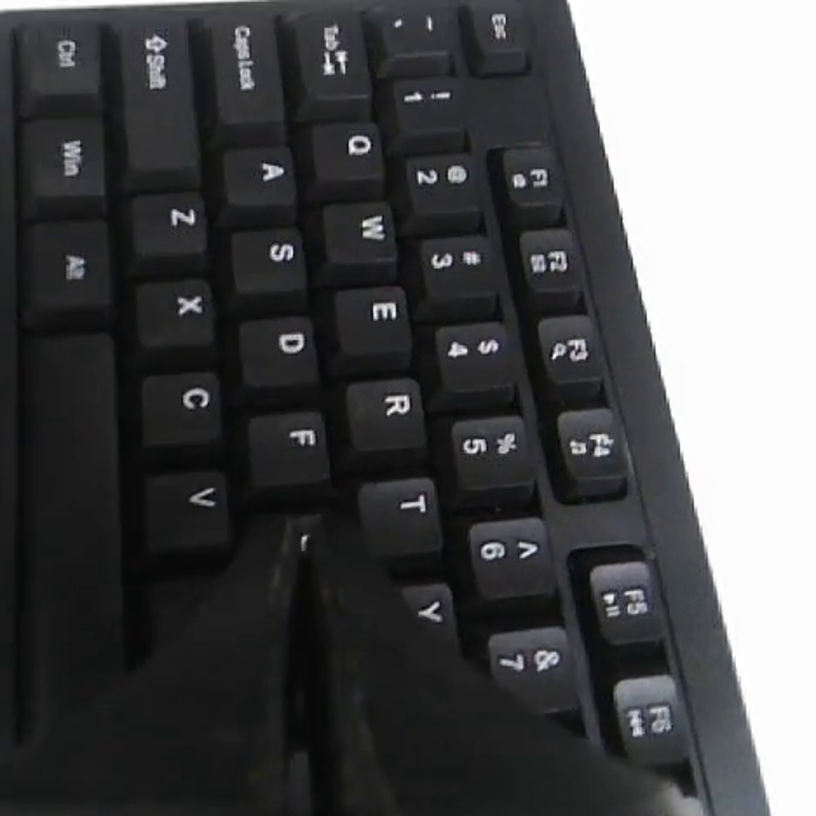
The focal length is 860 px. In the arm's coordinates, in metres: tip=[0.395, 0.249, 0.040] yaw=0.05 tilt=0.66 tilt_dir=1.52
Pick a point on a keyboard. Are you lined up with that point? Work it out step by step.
Keyboard: pixel (286, 260)
Spot straight below the gripper: (283, 627)
Gap right in the picture ≈ 0.001 m
Gap up in the picture ≈ 0.070 m
Picture right, in the arm's axes = (cos(yaw), sin(yaw)) = (cos(0.05), sin(0.05)) = (0.999, 0.050)
Picture up, in the arm's axes = (-sin(yaw), cos(yaw)) = (-0.050, 0.999)
Move = gap right * picture right + gap up * picture up = 0.001 * (0.999, 0.050) + 0.070 * (-0.050, 0.999) = (-0.003, 0.070) m
Goal = tip + move = (0.395, 0.249) + (-0.003, 0.070) = (0.392, 0.319) m
Length of the move = sqrt((-0.003)^2 + 0.070^2) = 0.070 m
Lined up (within 0.02 m)? 0.070 >= 0.02, so no
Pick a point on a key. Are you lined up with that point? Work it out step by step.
Key: pixel (61, 152)
Spot straight below the gripper: (283, 627)
Gap right in the picture ≈ -0.045 m
Gap up in the picture ≈ 0.092 m
Picture right, in the arm's axes = (cos(yaw), sin(yaw)) = (cos(0.05), sin(0.05)) = (0.999, 0.050)
Picture up, in the arm's axes = (-sin(yaw), cos(yaw)) = (-0.050, 0.999)
Move = gap right * picture right + gap up * picture up = -0.045 * (0.999, 0.050) + 0.092 * (-0.050, 0.999) = (-0.050, 0.090) m
Goal = tip + move = (0.395, 0.249) + (-0.050, 0.090) = (0.345, 0.339) m
Length of the move = sqrt((-0.050)^2 + 0.090^2) = 0.103 m
Lined up (within 0.02 m)? 0.103 >= 0.02, so no
